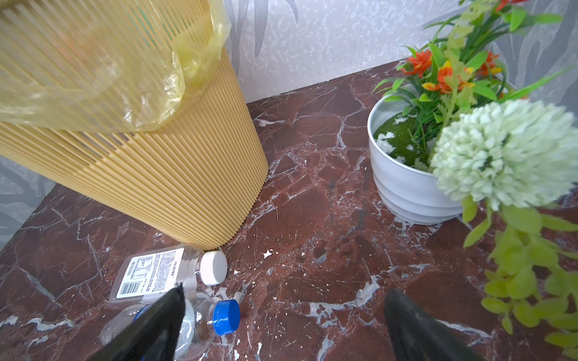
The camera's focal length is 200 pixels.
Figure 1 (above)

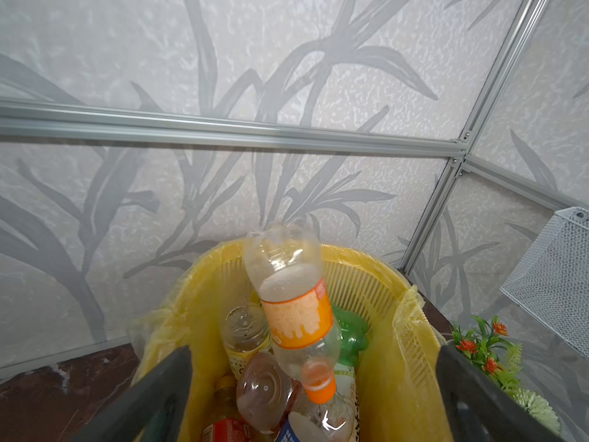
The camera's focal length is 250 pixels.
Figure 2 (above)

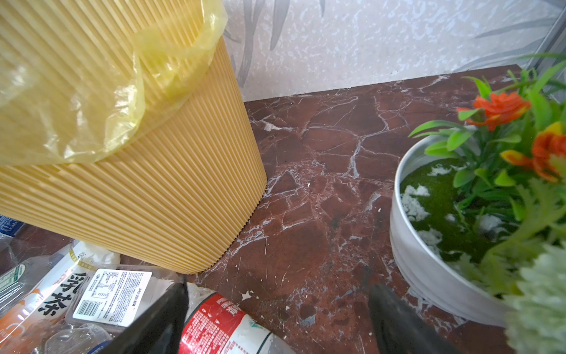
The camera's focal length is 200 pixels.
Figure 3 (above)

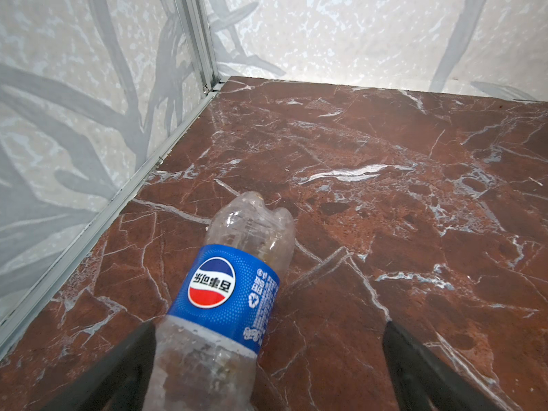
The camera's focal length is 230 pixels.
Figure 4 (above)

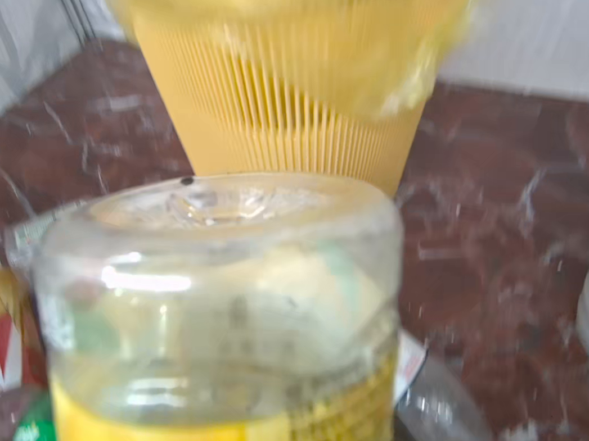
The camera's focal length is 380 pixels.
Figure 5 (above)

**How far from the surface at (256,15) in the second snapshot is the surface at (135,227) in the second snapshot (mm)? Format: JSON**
{"value_mm": 349}

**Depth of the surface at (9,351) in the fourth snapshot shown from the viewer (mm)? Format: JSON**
{"value_mm": 160}

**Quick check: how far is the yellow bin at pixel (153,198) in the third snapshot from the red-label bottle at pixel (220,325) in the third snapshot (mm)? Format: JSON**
{"value_mm": 116}

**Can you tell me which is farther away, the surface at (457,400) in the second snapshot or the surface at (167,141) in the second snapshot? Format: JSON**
{"value": "surface at (167,141) in the second snapshot"}

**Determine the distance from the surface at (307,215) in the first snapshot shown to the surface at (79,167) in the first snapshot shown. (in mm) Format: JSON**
{"value_mm": 253}

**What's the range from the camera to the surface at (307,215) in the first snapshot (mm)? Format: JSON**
{"value_mm": 305}

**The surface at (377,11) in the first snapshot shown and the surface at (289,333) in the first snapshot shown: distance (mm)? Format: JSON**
{"value_mm": 558}

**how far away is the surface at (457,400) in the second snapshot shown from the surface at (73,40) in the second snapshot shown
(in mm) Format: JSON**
{"value_mm": 435}

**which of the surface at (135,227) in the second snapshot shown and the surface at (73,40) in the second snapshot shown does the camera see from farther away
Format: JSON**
{"value": "surface at (135,227) in the second snapshot shown"}

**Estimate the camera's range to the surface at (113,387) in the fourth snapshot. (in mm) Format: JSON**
{"value_mm": 70}

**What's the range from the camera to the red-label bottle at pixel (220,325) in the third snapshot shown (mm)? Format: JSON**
{"value_mm": 171}

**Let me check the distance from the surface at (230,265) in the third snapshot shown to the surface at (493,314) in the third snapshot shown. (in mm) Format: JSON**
{"value_mm": 243}

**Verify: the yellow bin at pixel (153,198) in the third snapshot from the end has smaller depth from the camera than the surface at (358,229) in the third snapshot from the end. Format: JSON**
{"value": true}

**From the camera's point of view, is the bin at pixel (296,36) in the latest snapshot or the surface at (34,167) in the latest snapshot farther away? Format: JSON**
{"value": "surface at (34,167) in the latest snapshot"}

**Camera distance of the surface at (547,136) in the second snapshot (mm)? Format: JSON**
{"value_mm": 467}

